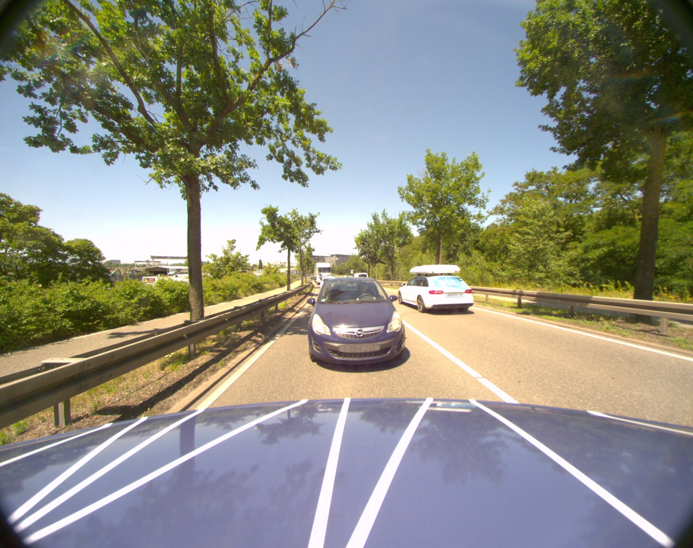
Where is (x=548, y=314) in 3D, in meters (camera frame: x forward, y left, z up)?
(8.36, -6.91, -1.28)

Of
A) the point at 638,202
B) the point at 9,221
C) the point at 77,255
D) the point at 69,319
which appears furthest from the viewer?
the point at 638,202

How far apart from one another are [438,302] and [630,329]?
4.36m

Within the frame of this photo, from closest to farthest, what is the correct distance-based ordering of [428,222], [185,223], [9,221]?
[185,223], [9,221], [428,222]

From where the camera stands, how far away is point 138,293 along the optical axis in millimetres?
7812

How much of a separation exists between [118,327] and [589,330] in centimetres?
1245

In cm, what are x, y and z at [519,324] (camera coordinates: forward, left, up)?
(742, -524, -144)

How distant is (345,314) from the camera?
169 inches

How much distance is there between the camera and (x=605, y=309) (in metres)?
5.81

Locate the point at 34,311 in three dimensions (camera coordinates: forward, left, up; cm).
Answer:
(511, 657, -73)

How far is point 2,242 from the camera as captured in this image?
8.60 metres

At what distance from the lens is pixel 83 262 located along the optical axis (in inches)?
472

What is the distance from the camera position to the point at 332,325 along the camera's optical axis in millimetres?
3915

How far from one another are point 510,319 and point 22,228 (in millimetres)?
17470

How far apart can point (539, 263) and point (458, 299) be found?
1555 centimetres

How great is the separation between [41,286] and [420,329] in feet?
49.7

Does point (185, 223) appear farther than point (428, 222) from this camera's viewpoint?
No

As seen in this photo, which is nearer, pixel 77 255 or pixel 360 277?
pixel 77 255

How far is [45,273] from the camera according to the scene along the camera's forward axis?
10.3 metres

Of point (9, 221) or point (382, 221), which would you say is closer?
point (9, 221)

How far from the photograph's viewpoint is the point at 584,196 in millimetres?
20794

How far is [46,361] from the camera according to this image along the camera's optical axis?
452cm

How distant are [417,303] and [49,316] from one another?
1027 cm
